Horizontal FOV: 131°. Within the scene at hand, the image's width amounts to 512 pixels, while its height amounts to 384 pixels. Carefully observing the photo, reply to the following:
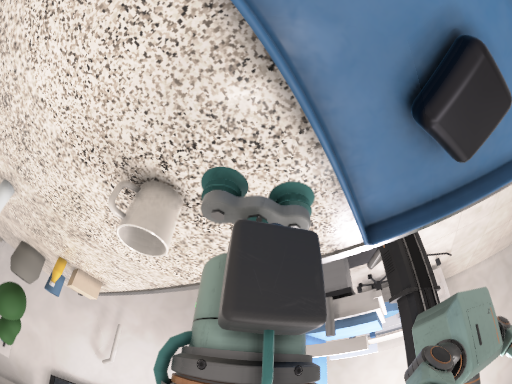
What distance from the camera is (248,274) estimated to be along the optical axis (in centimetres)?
6.2

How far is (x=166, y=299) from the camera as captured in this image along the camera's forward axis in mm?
2365

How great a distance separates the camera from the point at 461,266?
2564 millimetres

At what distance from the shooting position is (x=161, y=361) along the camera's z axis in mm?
66

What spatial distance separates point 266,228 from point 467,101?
0.263 m

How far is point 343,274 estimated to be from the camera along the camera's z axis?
1.742 meters

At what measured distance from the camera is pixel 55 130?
0.272 metres

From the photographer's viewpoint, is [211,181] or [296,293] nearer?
[296,293]

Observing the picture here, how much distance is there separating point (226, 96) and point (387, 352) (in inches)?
176.34

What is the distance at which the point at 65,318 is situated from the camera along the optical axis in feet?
4.116

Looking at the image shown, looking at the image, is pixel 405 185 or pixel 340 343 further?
pixel 340 343

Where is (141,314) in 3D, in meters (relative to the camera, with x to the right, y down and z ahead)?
(-1.259, 1.347, 1.985)

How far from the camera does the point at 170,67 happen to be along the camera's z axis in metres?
0.217

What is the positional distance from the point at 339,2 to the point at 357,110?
12.6 centimetres

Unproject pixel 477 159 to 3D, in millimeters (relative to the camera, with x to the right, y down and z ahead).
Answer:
(385, -56, 250)

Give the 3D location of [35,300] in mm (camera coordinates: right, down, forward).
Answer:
(-1880, 925, 1074)

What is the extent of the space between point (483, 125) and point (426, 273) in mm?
759

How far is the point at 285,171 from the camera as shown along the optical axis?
31.7 centimetres

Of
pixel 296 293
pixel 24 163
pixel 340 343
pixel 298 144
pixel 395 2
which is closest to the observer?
pixel 296 293

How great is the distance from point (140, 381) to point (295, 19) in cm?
283.9

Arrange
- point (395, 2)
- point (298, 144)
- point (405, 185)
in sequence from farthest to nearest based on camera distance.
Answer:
point (405, 185) > point (298, 144) > point (395, 2)

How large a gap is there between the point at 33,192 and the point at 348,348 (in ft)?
5.457

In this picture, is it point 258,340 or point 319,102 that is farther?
point 319,102
